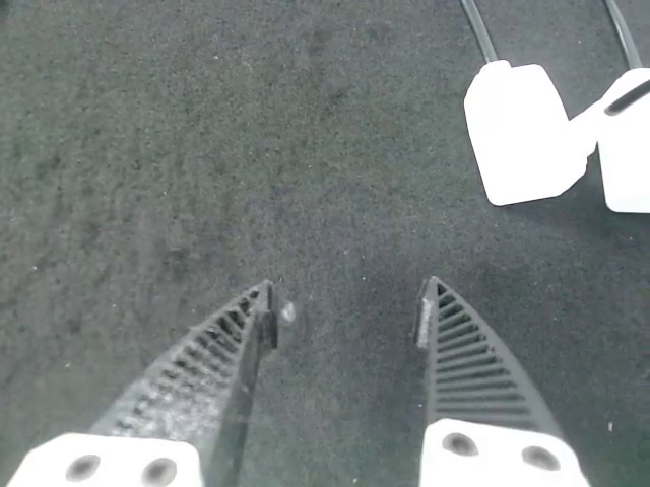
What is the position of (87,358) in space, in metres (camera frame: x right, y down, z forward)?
(-0.085, 0.045, 0.170)

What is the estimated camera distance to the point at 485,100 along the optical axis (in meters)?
0.17

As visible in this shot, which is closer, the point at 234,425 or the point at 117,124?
the point at 234,425

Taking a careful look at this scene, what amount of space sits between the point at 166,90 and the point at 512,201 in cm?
15.1

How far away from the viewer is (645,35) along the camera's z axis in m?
0.19

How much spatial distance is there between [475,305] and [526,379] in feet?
0.23

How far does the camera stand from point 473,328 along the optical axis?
4.39 inches

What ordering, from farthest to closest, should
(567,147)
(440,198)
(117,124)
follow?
(117,124)
(440,198)
(567,147)

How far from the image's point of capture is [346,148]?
187 millimetres

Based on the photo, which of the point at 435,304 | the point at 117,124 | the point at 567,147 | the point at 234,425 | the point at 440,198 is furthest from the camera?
the point at 117,124

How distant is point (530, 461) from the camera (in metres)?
0.08

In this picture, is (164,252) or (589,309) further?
(164,252)

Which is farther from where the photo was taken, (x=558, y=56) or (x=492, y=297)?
(x=558, y=56)

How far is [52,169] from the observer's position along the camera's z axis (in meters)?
0.20

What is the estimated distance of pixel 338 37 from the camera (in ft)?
0.67

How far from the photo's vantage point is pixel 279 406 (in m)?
0.16

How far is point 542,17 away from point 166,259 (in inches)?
7.36

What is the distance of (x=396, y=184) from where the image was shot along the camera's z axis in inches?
7.09

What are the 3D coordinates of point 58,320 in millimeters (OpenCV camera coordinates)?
(-99, 32, 175)

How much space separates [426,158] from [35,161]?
6.47 inches

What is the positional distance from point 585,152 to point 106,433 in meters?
0.16

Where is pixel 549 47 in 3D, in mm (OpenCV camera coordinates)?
(96, -79, 194)

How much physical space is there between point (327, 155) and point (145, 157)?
0.08 metres
